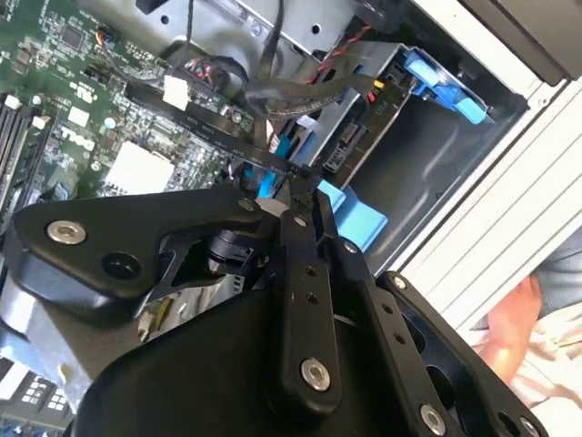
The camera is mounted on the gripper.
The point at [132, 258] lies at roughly 3 in from the camera.
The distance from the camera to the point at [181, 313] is 12 in.
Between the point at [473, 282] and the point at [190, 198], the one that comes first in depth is the point at [190, 198].
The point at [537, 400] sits 24 in from the camera.
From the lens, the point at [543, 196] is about 15 in away.
